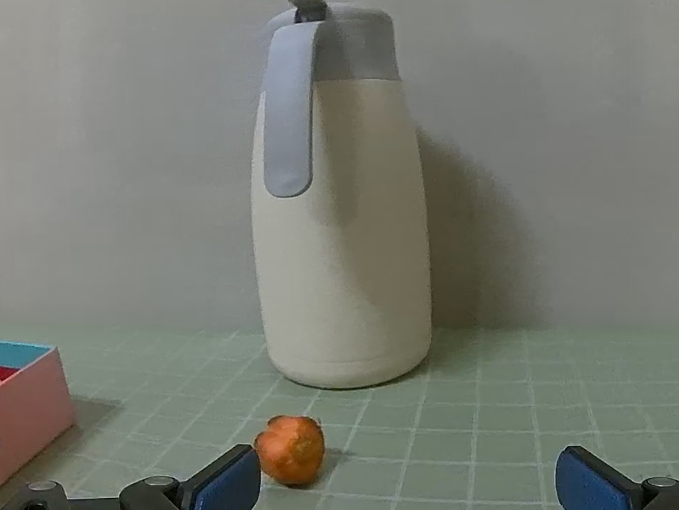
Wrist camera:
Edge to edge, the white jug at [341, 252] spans 117 millimeters.
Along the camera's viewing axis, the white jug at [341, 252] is 334 millimeters out.
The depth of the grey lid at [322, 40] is 291 millimeters.
